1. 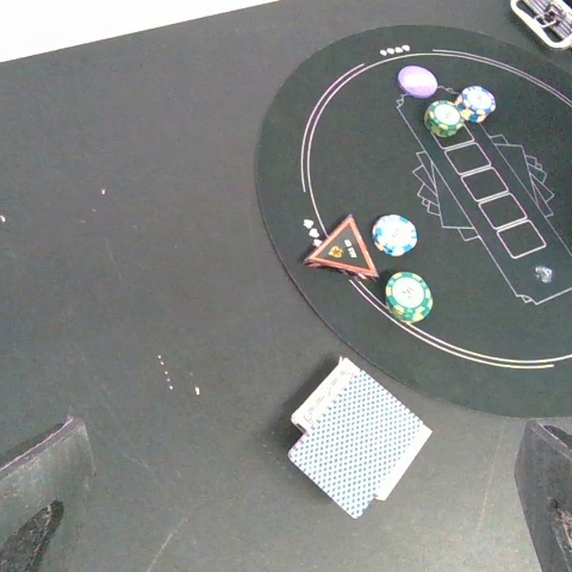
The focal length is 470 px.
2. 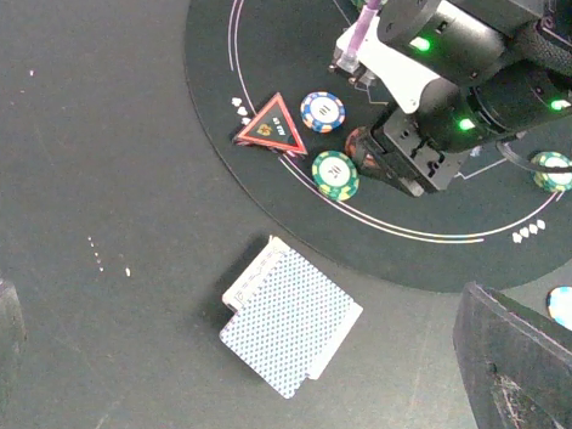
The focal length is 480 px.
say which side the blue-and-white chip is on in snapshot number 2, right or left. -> right
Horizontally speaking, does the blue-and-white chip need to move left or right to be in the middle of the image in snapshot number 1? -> left
